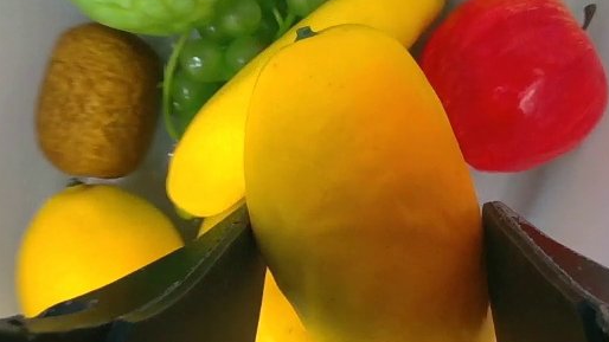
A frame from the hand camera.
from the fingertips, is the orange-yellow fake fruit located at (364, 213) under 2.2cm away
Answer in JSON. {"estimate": false}
